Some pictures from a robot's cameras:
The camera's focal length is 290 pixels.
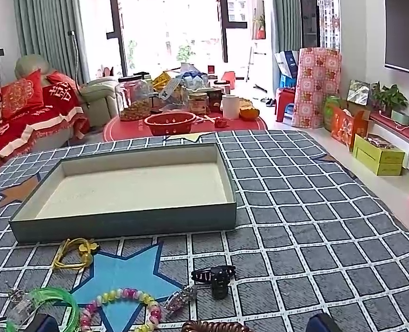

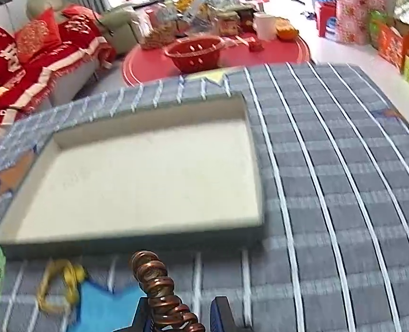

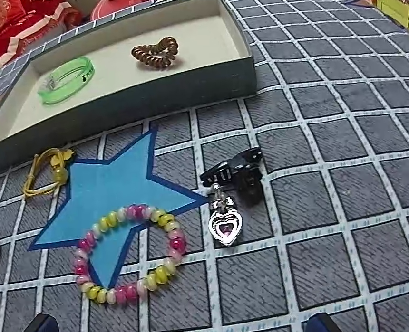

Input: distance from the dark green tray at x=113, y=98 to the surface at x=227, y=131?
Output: The distance from the dark green tray at x=113, y=98 to the surface at x=227, y=131 is 0.09 m.
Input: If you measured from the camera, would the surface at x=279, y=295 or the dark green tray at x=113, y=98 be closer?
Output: Between the surface at x=279, y=295 and the dark green tray at x=113, y=98, the lens is nearest to the surface at x=279, y=295.
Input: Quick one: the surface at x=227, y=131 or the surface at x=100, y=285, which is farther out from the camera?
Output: Of the pair the surface at x=100, y=285 and the surface at x=227, y=131, the one farther out is the surface at x=227, y=131.
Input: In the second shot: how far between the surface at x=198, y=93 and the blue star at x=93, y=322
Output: Going straight from the surface at x=198, y=93 to the blue star at x=93, y=322 covers 0.37 m.
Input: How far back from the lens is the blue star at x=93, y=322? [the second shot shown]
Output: The photo places the blue star at x=93, y=322 at a depth of 0.20 m.
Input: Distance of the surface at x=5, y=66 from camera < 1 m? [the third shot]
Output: Yes.
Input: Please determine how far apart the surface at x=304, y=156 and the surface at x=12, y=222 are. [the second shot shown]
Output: Taking depth into account, the surface at x=304, y=156 and the surface at x=12, y=222 are 0.35 m apart.
